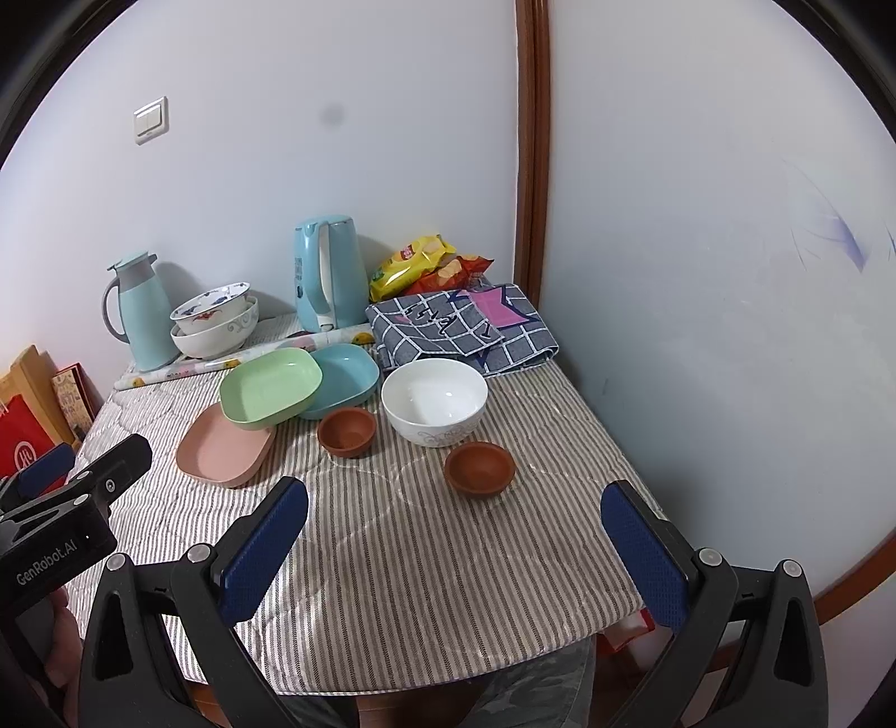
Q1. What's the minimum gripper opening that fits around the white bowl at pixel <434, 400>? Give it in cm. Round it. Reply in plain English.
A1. That'd be about 12 centimeters.

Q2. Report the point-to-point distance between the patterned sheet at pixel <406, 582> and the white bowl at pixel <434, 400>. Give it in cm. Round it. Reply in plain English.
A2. 23 centimeters or so.

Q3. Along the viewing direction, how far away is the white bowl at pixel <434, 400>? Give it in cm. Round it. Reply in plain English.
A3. Maybe 44 centimeters.

